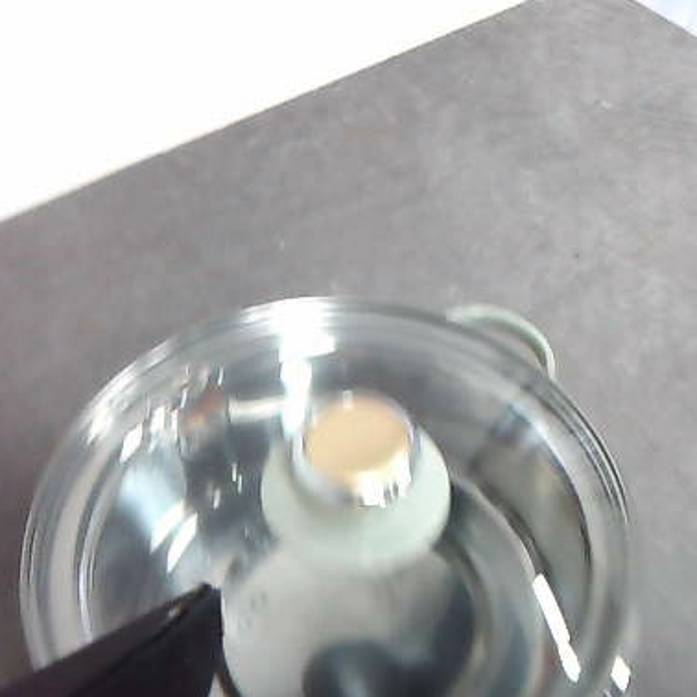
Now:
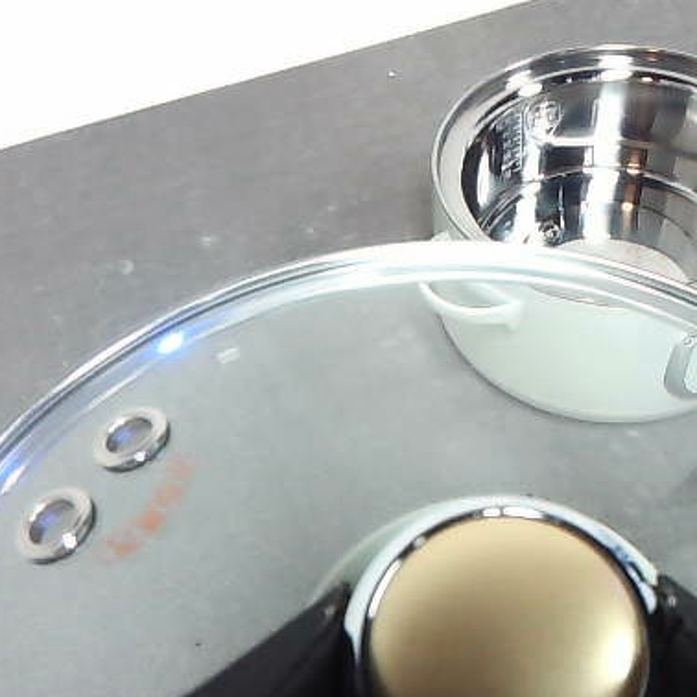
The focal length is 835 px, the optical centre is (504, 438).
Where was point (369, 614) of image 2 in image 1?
moved
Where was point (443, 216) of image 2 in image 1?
hidden
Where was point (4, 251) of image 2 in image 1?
out of view
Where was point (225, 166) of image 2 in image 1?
out of view
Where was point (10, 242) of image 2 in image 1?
out of view
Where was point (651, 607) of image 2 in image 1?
on the gripper
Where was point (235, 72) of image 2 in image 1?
out of view
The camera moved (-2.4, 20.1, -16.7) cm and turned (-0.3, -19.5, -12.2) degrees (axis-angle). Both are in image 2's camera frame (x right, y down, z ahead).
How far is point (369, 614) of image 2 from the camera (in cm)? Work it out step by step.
In image 1: it moved, so can't triangulate
Depth ≈ 11.0 cm
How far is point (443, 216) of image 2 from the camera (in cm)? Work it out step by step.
In image 1: hidden, so can't triangulate
Depth ≈ 50.4 cm
